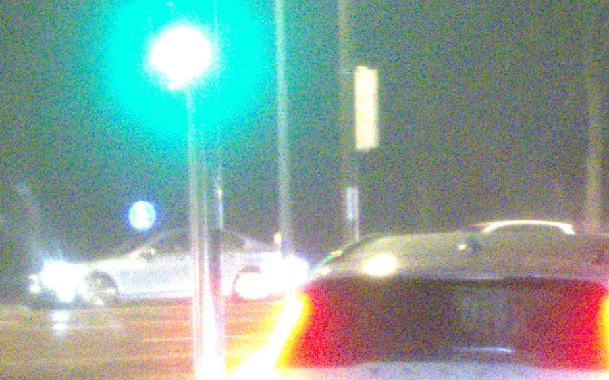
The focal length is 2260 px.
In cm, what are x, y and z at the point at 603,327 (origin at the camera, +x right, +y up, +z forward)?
(105, -48, 785)

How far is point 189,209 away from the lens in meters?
51.6

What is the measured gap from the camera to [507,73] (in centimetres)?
5268

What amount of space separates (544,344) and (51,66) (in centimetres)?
5410

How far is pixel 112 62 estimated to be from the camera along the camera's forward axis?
62.1 metres

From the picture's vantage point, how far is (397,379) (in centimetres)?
775

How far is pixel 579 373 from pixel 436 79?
57.1m

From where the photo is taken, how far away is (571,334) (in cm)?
778

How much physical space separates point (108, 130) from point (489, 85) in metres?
12.5

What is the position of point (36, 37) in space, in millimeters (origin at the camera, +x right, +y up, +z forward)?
(-7236, 4108, 61483)

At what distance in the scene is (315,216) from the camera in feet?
104

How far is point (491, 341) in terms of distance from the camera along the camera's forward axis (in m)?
7.71

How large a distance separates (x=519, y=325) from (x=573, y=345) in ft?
1.86

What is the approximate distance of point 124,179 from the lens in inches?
2035

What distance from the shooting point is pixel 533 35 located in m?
52.1

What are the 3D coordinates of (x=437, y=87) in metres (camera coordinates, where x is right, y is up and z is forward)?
(3.77, 2.92, 64.11)

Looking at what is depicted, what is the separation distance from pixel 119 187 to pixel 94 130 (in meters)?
9.44
